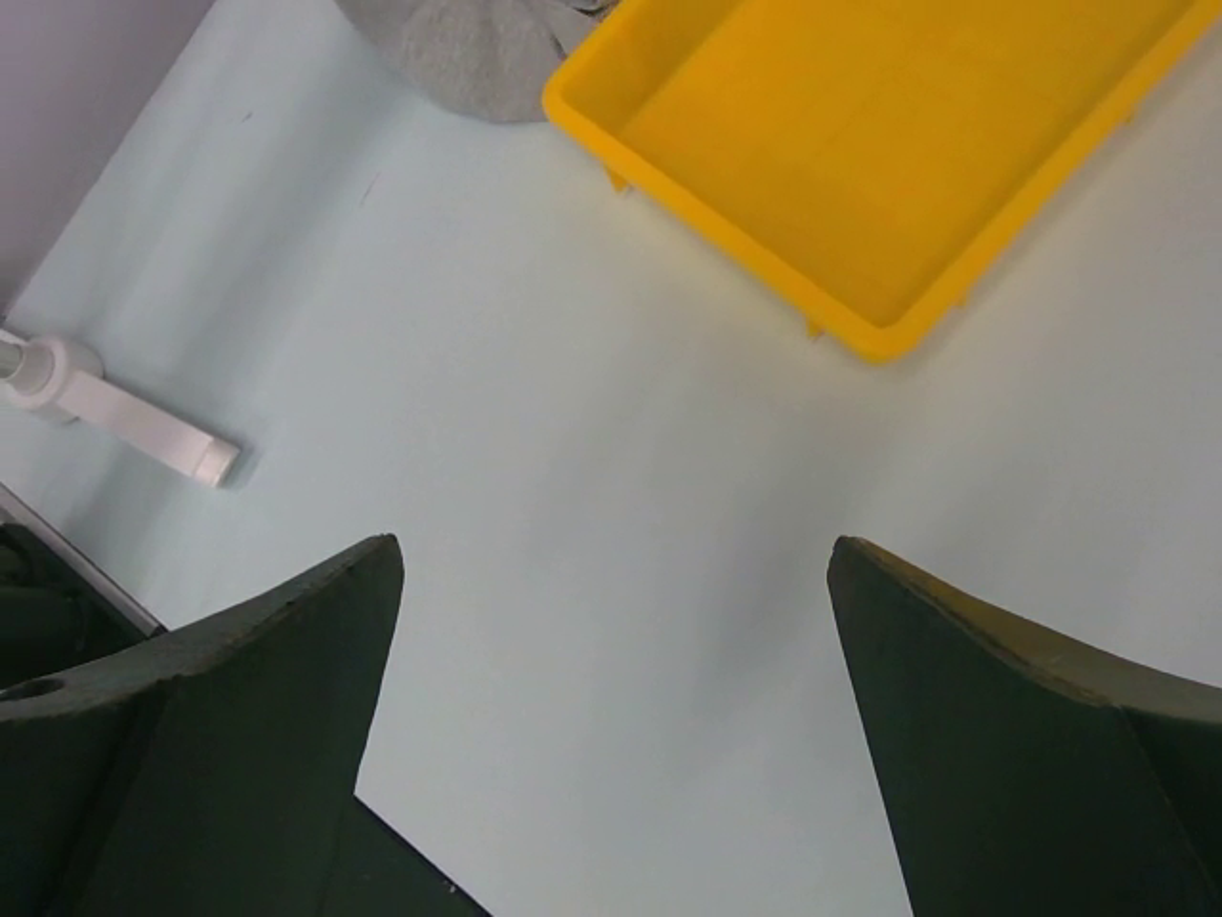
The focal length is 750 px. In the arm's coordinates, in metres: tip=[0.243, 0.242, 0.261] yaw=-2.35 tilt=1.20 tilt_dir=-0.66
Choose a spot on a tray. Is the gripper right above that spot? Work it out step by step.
Tray: at (898, 134)
Where the gripper would land: (760, 631)
Error right in the picture ~ 0.094 m
Error up in the picture ~ 0.269 m
Picture right, in the arm's axes = (cos(yaw), sin(yaw)) = (cos(-2.35), sin(-2.35)) = (-0.703, -0.711)
Picture up, in the arm's axes = (-sin(yaw), cos(yaw)) = (0.711, -0.703)
Move = error right * picture right + error up * picture up = 0.094 * (-0.703, -0.711) + 0.269 * (0.711, -0.703) = (0.125, -0.256) m
New position = tip + move = (0.243, 0.242) + (0.125, -0.256) = (0.368, -0.014) m
Length of the move = sqrt(0.125**2 + (-0.256)**2) = 0.285 m
Lined up (within 0.02 m)? 0.285 >= 0.02, so no
